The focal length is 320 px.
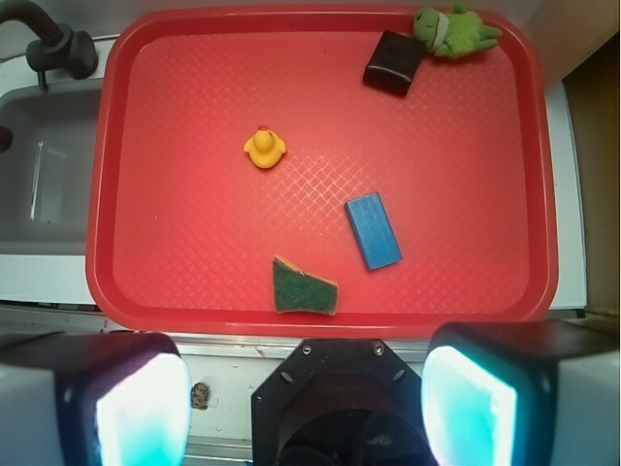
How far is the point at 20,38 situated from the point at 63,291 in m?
0.29

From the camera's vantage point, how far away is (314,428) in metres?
0.20

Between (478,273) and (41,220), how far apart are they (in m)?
0.43

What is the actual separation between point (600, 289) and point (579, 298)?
0.02 meters

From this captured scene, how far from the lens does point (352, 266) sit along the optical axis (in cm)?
28.7

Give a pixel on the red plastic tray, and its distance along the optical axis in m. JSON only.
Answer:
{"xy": [320, 321], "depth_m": 0.273}

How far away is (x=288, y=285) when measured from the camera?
262 millimetres

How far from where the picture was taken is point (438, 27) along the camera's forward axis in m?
0.27

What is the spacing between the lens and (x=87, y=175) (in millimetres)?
311

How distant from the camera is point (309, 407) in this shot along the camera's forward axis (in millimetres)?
220

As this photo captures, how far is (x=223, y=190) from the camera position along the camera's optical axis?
29.7cm

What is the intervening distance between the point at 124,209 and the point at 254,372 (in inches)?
7.69

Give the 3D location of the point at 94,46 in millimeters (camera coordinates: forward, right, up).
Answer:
(317, -213, 203)

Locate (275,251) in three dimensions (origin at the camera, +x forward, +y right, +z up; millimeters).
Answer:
(290, -18, -13)

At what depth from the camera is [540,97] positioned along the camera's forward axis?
283mm

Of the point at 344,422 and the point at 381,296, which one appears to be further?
the point at 381,296

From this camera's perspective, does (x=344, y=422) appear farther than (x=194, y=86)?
No
